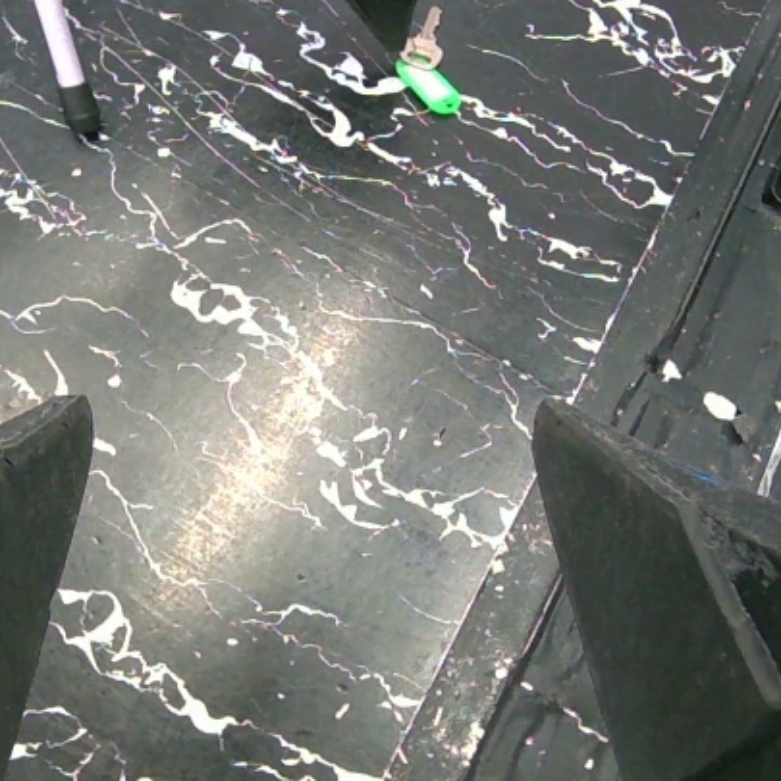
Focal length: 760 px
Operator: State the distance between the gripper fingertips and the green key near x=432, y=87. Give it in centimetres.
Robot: Looks like 34.2 cm.
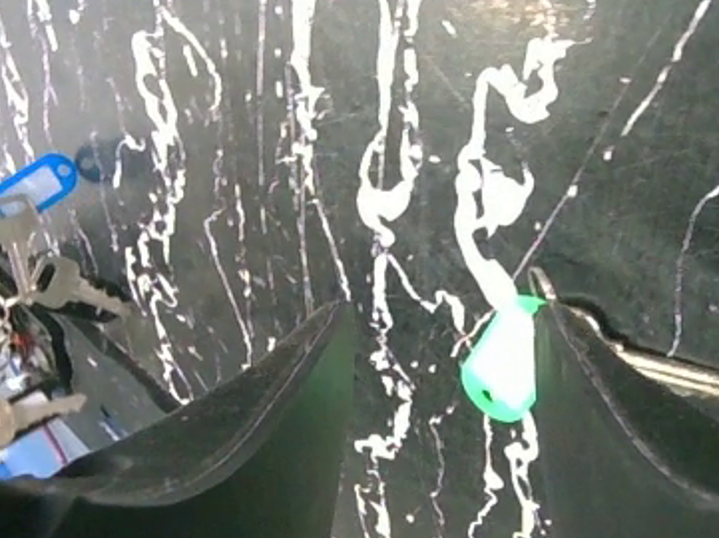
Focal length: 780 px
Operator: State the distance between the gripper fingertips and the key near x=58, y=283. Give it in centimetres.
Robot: Looks like 31.5 cm.
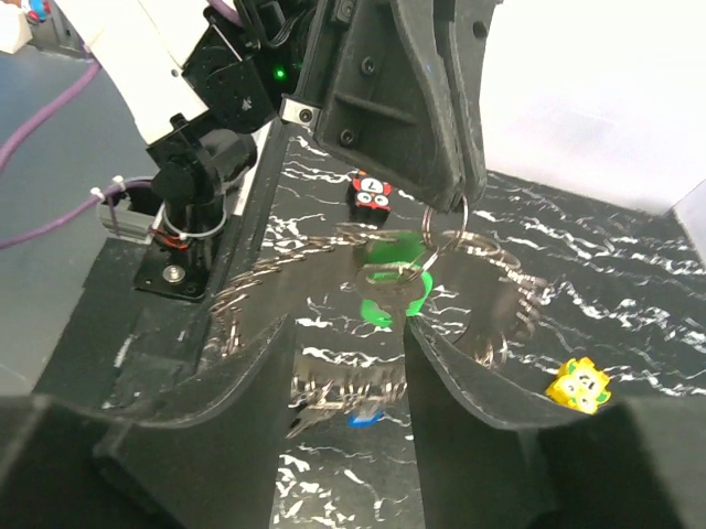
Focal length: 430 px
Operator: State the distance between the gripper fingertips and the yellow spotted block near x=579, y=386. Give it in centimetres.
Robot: Looks like 42.6 cm.
